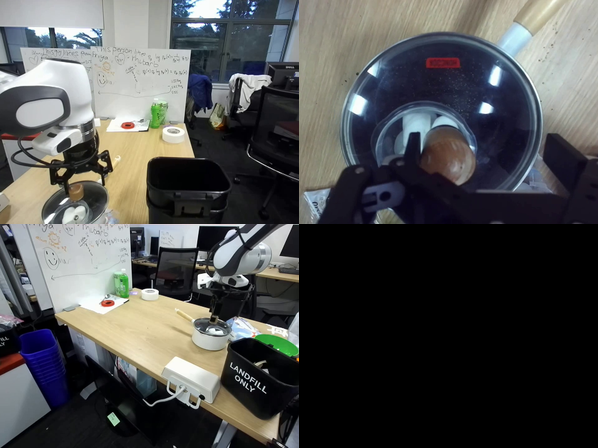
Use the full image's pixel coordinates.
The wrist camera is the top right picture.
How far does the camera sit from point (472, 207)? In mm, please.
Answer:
76
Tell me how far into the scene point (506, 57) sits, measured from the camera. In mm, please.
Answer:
169
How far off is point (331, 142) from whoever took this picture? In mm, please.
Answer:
273
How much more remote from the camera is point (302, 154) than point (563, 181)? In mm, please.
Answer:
138
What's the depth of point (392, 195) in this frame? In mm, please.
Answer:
114
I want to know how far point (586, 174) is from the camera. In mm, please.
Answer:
101
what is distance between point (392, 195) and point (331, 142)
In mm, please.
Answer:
196
